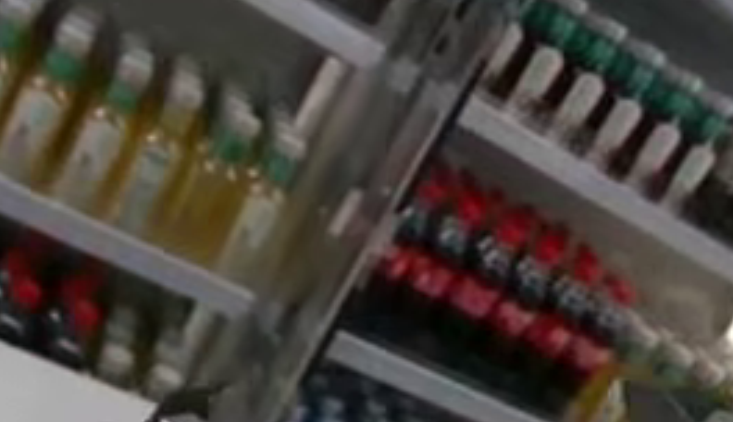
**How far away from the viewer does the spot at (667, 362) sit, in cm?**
139.4 centimetres

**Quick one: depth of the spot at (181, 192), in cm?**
113.8 centimetres

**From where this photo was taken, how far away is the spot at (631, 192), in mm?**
1269 millimetres

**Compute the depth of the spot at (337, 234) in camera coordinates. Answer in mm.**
1090 millimetres

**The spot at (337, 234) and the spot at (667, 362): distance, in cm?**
61.4 centimetres

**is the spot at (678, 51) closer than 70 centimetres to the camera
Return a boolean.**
false

